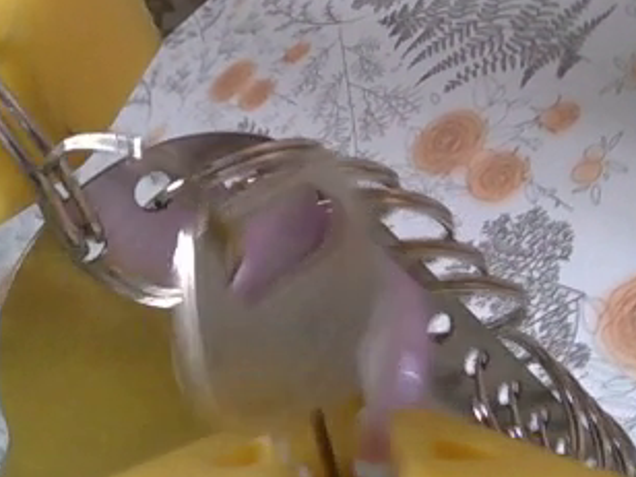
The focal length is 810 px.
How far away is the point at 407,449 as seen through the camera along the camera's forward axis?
82mm

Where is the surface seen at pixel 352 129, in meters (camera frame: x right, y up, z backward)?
(0.019, 0.061, -0.447)

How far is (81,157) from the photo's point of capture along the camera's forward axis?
81mm

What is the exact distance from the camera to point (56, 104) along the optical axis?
7.8 cm

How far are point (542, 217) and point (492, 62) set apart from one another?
0.368ft

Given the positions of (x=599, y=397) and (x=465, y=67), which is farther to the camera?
(x=465, y=67)

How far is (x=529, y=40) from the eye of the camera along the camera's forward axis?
405mm

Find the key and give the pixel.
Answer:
[281,267]

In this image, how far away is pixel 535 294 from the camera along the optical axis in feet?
1.035

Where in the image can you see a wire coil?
(509,329)

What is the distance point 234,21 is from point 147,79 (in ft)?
0.287

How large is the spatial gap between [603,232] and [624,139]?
48mm

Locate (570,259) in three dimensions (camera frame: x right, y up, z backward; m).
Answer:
(0.099, -0.008, -0.315)

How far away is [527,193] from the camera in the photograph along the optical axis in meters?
0.347

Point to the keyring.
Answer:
[5,126]

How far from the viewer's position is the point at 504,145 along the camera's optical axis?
372mm

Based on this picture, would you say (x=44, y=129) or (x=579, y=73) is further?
(x=579, y=73)

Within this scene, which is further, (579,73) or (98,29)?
(579,73)

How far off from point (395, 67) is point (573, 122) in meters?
0.134

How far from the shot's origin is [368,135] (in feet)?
1.425
